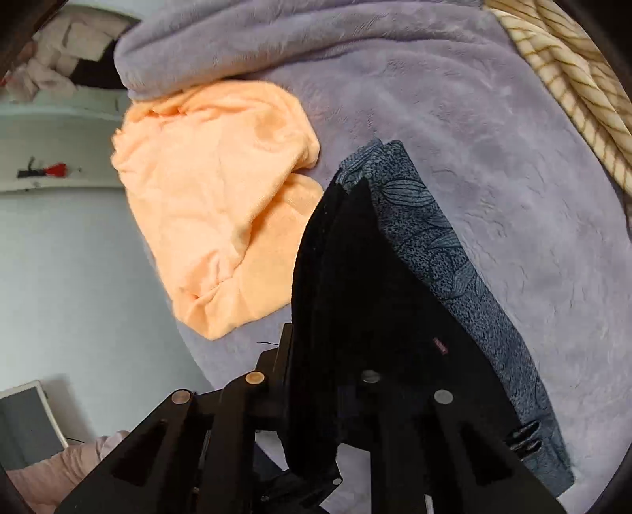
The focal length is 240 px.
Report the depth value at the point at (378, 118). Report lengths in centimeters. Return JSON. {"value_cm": 18.4}
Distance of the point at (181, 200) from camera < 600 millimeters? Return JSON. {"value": true}
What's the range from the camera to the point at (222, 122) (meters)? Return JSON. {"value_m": 0.241}
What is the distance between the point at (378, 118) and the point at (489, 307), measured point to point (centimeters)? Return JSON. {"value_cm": 18.7}
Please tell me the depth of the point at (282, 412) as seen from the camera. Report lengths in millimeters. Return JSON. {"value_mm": 61}
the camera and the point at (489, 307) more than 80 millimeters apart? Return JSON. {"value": true}
